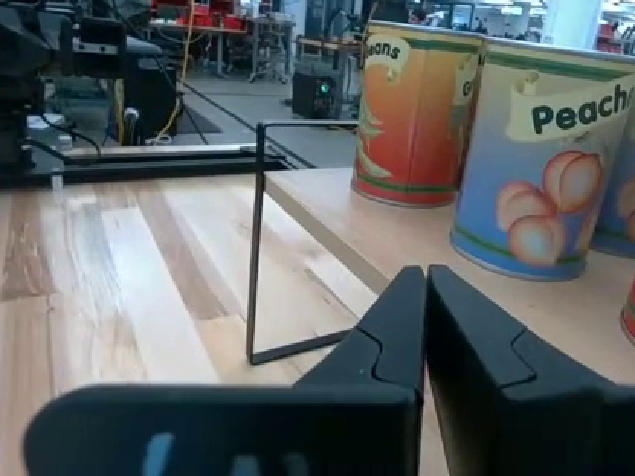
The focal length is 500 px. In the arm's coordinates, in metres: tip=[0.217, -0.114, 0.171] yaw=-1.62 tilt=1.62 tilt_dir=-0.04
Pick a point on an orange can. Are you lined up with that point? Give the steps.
Orange can: at (420, 58)
Going straight down, the gripper lands: below the picture
Gap right in the picture ≈ 0.005 m
Gap up in the picture ≈ 0.163 m
Picture right, in the arm's axes = (cos(yaw), sin(yaw)) = (cos(-1.62), sin(-1.62)) = (-0.049, -0.999)
Picture up, in the arm's axes = (-sin(yaw), cos(yaw)) = (0.999, -0.049)
Move = gap right × picture right + gap up × picture up = 0.005 × (-0.049, -0.999) + 0.163 × (0.999, -0.049) = (0.163, -0.013) m
Goal = tip + move = (0.217, -0.114) + (0.163, -0.013) = (0.380, -0.127) m
Distance to move = √(0.163² + (-0.013)²) = 0.164 m
Lined up (within 0.02 m)? 0.164 ≥ 0.02, so no
